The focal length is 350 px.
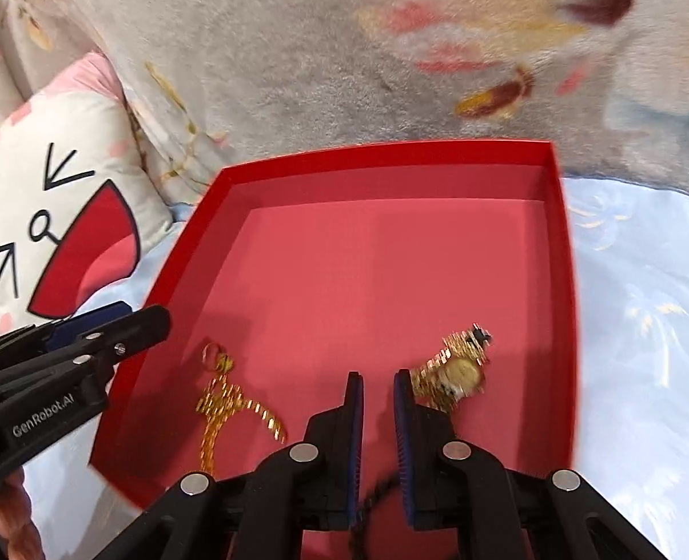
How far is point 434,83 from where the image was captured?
0.187m

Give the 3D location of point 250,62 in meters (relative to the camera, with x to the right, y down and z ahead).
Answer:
(-0.075, -0.165, 0.227)

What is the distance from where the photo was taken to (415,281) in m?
0.204

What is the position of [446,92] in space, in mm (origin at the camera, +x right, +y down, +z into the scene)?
(59, -115, 187)

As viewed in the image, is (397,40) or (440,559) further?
(397,40)

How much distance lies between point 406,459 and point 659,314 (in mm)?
158

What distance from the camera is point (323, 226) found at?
25.5 centimetres

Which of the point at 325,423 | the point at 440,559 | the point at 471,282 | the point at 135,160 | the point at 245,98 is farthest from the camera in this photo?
the point at 135,160

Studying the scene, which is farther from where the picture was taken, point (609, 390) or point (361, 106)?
point (361, 106)

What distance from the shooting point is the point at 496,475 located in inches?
2.50

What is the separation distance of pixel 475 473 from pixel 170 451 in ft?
0.679

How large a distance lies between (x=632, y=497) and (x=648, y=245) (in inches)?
5.38

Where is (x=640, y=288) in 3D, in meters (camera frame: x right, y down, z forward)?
(0.157, 0.002, 0.140)

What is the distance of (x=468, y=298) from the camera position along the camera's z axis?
18.6cm

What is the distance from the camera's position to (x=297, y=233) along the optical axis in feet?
0.859

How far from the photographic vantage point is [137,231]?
37.0 cm

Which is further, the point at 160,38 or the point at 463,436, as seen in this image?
the point at 160,38

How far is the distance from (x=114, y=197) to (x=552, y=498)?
455 mm

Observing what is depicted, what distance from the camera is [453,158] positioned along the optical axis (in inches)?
7.92

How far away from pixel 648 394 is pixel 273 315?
223 millimetres

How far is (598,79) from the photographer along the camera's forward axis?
0.413ft

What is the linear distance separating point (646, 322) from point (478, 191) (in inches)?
5.25

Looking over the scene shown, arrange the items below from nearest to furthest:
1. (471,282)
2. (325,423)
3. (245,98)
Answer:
(325,423) → (471,282) → (245,98)
